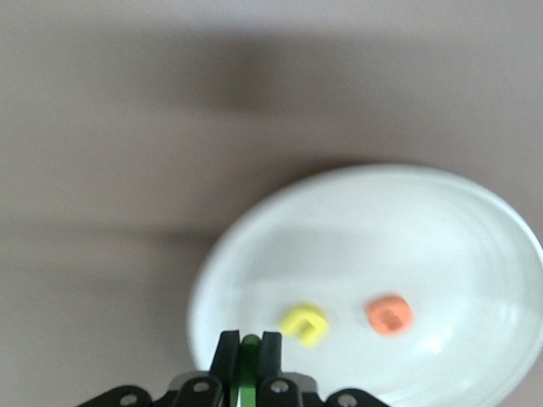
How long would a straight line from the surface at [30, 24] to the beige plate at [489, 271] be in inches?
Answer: 11 in.
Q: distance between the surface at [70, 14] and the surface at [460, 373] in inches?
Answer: 12 in.
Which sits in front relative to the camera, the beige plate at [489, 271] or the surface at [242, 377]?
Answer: The surface at [242, 377].
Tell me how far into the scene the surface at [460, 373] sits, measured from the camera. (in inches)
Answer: 10 in.
